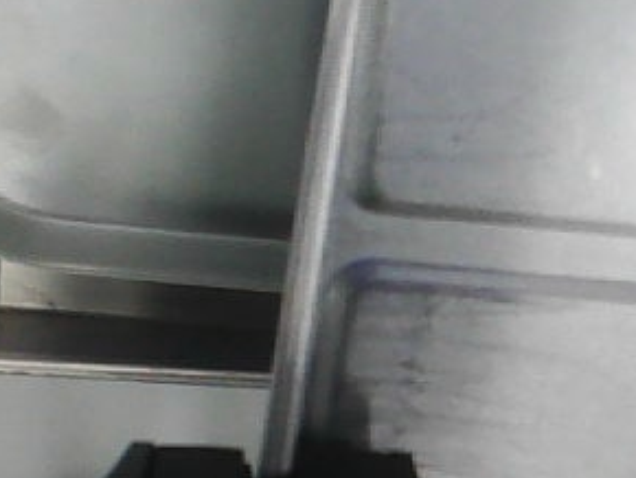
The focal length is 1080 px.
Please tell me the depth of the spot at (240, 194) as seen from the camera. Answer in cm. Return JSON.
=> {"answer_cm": 25.4}
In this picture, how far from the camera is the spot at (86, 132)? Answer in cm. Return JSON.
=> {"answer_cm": 24.4}
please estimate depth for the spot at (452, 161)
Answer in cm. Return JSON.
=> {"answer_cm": 14.2}
